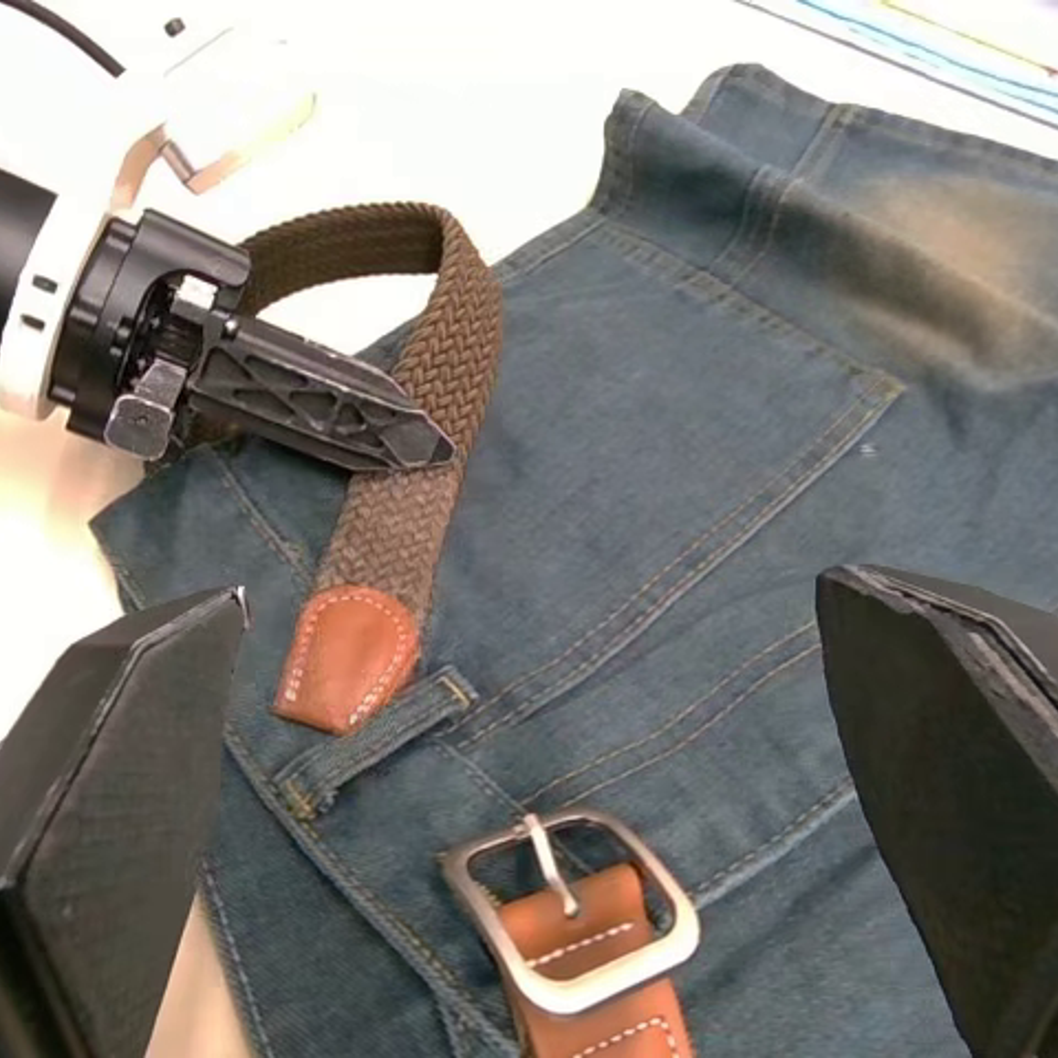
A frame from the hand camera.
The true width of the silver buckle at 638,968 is 0.038 meters.
